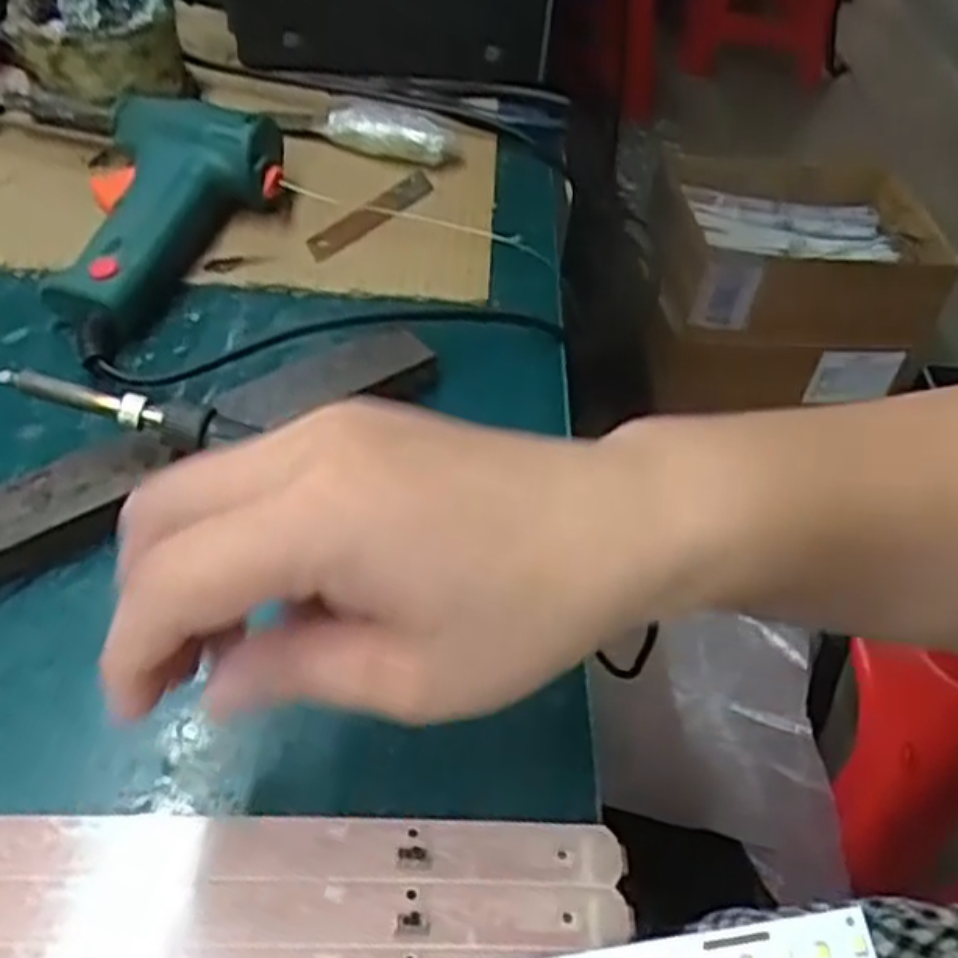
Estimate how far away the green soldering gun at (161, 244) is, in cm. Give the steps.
Edges: (214, 104), (108, 359)
Physical size ≈ 12.8 cm
Apparent size = √((214 − 108)² + (359 − 104)²) = 276 px
Focal length ≈ 990 px
Distance = focal length × physical size ÷ apparent size = 990 × 12.8 ÷ 276 = 45.9 cm
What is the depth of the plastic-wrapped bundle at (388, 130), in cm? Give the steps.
Edges: (320, 128), (458, 153)
Physical size ≈ 7.6 cm
Apparent size = √((458 − 320)² + (153 − 128)²) = 140 px
Distance = focal length × physical size ÷ apparent size = 990 × 7.6 ÷ 140 = 53.7 cm
